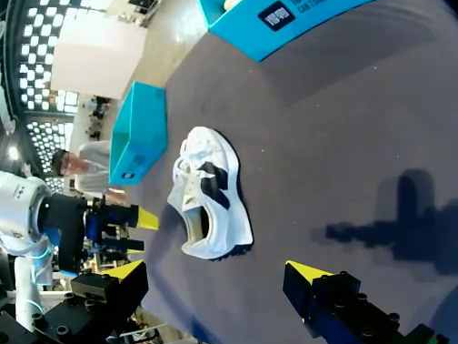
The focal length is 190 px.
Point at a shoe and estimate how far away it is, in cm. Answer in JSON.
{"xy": [204, 196], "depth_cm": 32.4}
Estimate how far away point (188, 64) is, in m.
0.566
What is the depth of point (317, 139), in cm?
25.7
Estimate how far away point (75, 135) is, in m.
5.590
